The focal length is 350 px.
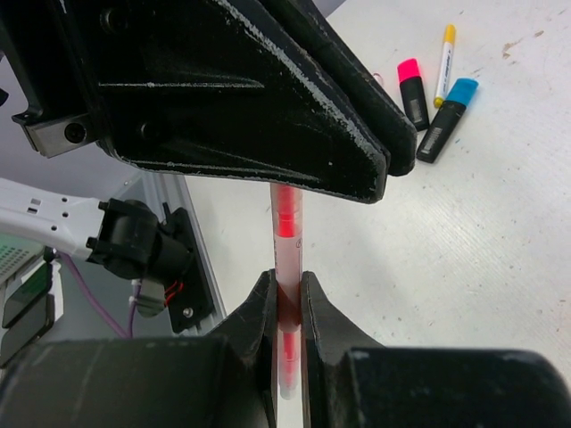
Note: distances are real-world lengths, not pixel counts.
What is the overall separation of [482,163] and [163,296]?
44.9 cm

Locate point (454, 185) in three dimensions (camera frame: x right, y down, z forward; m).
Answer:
(0.171, -0.036, 0.369)

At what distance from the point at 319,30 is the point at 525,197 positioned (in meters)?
0.33

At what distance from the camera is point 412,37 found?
0.48 meters

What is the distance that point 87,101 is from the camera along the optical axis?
0.10 m

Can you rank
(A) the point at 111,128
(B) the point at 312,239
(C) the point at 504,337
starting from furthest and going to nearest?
(B) the point at 312,239 → (C) the point at 504,337 → (A) the point at 111,128

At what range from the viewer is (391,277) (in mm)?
365

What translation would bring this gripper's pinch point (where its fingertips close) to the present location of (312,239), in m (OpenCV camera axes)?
(0.026, 0.007, 0.286)

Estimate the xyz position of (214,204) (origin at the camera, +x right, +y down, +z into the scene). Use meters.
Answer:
(-0.124, -0.024, 0.558)

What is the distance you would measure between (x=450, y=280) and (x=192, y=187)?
43.7cm

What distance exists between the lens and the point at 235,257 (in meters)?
0.49

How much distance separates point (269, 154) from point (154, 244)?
16.60 inches

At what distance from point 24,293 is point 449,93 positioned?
0.86 m

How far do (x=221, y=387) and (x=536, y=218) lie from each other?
363mm

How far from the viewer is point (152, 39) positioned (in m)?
0.09

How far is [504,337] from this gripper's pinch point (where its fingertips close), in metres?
0.25

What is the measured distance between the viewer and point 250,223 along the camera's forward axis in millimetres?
501

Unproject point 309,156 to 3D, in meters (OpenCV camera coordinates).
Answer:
(0.004, -0.015, 0.084)

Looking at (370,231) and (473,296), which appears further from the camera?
(370,231)

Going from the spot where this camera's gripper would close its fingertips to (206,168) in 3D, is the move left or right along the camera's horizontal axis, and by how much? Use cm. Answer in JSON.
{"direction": "left", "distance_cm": 2.3}

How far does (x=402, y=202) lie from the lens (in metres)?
0.39

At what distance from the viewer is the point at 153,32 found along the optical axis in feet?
0.29

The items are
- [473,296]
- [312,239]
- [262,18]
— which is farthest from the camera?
[312,239]

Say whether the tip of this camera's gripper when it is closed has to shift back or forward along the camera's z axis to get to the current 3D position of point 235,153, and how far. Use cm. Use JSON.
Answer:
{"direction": "back", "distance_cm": 5.4}

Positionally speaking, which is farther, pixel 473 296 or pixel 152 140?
pixel 473 296

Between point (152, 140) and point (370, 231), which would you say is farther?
point (370, 231)

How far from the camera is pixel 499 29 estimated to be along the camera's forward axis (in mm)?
413
